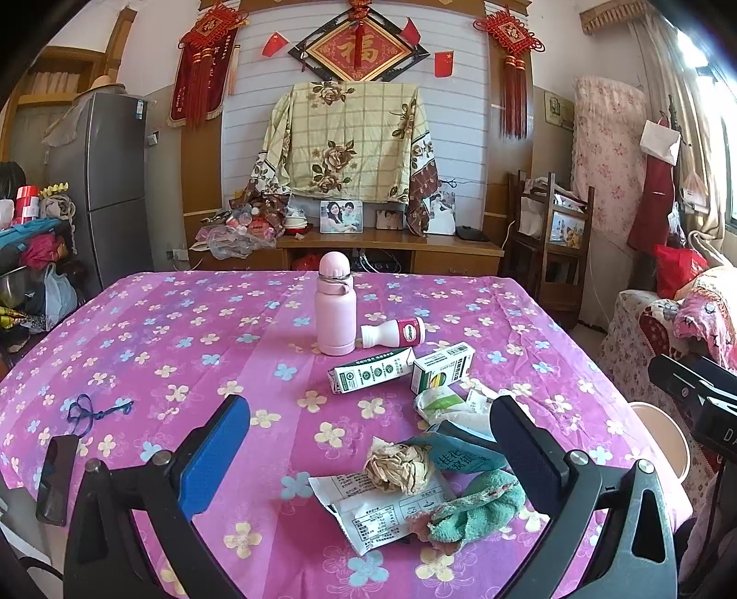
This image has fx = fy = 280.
Q1. Give me the range from the camera to the spot at x=273, y=440. A rough figure will do. Write numbers in words.
A1. Thirty-one centimetres

Q2. Give me the range from the camera to the spot at x=335, y=144. A rough figure will do. Write numbers in words.
A2. One hundred thirty-nine centimetres

Q3. Give me the range from the camera to the spot at x=131, y=299. A rough figure will do. Write numbers in words.
A3. Sixty-three centimetres

Q4. Give me the range from the camera to the spot at x=324, y=448. A rough figure will do. Write numbers in words.
A4. Thirty centimetres

Q5. Give me the range from the camera to the spot at x=514, y=295. A rough figure will do. Write numbers in words.
A5. Seventy-five centimetres

Q6. Give me the range from the camera to the spot at x=461, y=463. A rough figure will do. Write numbers in words.
A6. Twenty-three centimetres

Q7. Camera-to-spot at x=320, y=424 range? A rough figure will do. Write numbers in words.
A7. Thirty-four centimetres

Q8. Distance between the spot at x=335, y=144 and the spot at x=514, y=295 please
A rough figure will do. Write numbers in words.
A8. One hundred twenty-eight centimetres

